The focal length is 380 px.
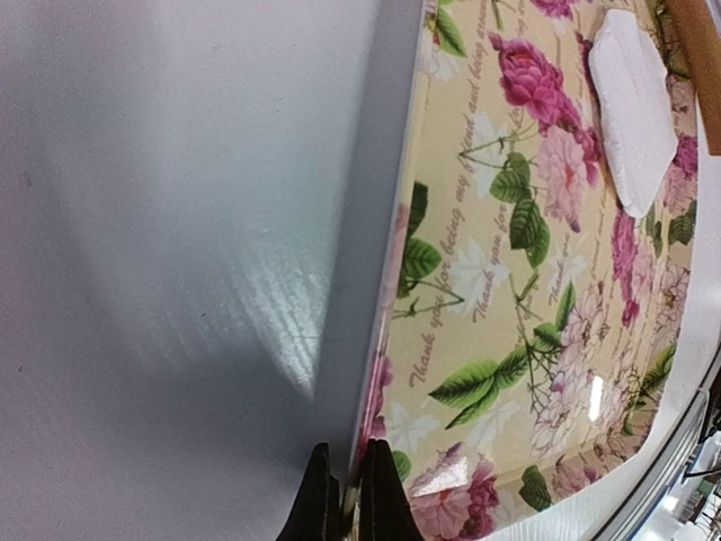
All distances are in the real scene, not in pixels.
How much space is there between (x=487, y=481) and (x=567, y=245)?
0.091 m

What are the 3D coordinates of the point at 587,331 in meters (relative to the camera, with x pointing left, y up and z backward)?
(-0.094, -0.027, -0.131)

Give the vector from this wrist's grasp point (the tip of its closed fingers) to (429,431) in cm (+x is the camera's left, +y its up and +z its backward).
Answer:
(-2.3, 0.3, -1.0)

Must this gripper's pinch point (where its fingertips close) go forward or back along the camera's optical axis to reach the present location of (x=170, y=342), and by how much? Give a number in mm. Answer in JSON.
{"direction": "back", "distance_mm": 18}

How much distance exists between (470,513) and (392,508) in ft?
0.251

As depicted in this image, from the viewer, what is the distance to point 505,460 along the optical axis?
0.123 m

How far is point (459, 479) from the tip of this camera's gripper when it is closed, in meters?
0.048

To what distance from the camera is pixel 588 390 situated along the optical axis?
141 mm

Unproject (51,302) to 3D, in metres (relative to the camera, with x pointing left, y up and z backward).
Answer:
(0.063, -0.008, -0.063)

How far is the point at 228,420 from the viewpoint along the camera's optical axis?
0.270 ft

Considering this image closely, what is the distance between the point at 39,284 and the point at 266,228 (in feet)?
0.171

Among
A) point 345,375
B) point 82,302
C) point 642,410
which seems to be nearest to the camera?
point 82,302

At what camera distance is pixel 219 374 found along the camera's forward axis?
80 mm

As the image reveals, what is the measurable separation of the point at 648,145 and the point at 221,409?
0.649ft

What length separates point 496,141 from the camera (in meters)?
0.097

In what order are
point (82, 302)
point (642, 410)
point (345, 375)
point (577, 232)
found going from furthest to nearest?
point (642, 410)
point (577, 232)
point (345, 375)
point (82, 302)

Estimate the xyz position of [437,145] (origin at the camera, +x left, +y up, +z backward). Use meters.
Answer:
(-0.021, 0.029, -0.091)

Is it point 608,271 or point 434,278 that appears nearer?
point 434,278

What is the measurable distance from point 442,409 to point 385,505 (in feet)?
0.147

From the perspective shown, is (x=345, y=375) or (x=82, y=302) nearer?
(x=82, y=302)

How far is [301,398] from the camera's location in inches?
3.51

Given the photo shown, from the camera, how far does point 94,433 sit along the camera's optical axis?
0.069 m

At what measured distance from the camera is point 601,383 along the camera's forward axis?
14.7 centimetres

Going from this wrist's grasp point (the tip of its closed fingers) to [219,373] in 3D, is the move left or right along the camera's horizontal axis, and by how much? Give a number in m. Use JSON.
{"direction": "left", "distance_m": 0.030}

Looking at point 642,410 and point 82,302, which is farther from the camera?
point 642,410

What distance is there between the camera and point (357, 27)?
0.081m

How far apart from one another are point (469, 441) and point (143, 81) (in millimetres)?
134
